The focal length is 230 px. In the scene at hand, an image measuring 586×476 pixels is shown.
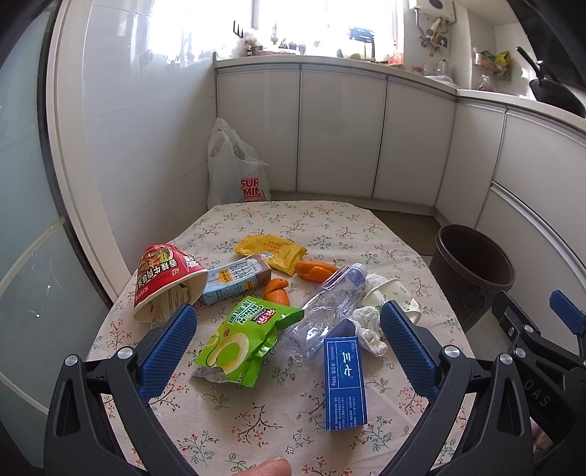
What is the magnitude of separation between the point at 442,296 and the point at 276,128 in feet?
3.142

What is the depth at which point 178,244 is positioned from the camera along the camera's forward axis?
1.551 ft

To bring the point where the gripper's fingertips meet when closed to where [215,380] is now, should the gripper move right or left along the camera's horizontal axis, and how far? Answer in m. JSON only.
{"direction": "left", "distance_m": 0.083}

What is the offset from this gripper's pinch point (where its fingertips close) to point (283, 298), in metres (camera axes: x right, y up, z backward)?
(-0.008, -0.050, -0.204)

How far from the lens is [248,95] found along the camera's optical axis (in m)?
0.881

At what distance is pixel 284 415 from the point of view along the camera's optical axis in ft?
0.671

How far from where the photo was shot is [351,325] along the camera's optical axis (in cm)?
25.3

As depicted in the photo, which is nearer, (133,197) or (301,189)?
(133,197)

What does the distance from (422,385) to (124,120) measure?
0.691 metres

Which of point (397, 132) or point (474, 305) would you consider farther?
point (397, 132)

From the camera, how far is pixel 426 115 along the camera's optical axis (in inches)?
32.76

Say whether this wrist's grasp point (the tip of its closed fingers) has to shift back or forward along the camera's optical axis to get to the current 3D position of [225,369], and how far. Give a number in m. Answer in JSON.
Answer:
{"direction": "forward", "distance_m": 0.080}

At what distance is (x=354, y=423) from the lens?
15.5cm

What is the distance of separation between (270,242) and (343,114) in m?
0.797

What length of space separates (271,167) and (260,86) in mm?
419

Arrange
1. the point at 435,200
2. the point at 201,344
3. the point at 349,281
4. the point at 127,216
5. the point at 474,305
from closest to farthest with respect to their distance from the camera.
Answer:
the point at 201,344 → the point at 349,281 → the point at 474,305 → the point at 127,216 → the point at 435,200

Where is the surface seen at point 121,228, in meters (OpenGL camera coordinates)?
(-0.437, 0.037, -0.471)

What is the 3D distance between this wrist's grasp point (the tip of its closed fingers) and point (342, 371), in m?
0.136

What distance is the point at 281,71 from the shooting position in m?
0.810

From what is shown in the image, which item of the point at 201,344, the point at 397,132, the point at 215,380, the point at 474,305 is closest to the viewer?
the point at 215,380

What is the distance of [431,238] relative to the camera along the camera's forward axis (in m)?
0.983

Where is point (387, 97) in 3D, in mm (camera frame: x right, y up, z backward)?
(461, 677, -824)

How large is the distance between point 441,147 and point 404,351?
4.069 ft

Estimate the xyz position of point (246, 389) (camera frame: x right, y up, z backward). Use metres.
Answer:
(-0.052, -0.180, -0.231)

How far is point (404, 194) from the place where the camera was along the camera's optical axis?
1101 millimetres

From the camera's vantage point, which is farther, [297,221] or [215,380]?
[297,221]

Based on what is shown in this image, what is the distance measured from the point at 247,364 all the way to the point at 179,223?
27.90 inches
